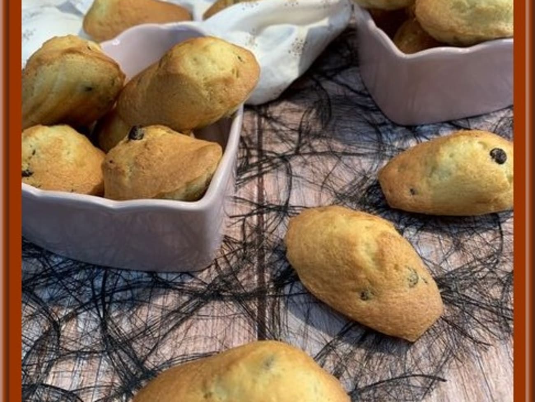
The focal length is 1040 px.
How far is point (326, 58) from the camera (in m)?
0.59
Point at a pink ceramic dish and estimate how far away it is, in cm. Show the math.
Position in the image: (138, 218)
Edge pixels: (108, 265), (202, 32)
Apparent size = √((202 - 108)² + (265 - 32)²) = 251 px
Real size ≈ 10.6 cm
Depth = focal length · real size / apparent size = 1040 · 10.6 / 251 = 43.9 cm
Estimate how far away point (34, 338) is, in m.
0.43
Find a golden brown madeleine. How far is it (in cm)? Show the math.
Position in the image: (364, 269)
Edge pixels: (291, 218), (434, 321)
Apparent size = √((434 - 291)² + (321 - 218)²) = 176 px
Real size ≈ 7.1 cm
Depth = focal length · real size / apparent size = 1040 · 7.1 / 176 = 42.0 cm
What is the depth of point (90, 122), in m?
0.48
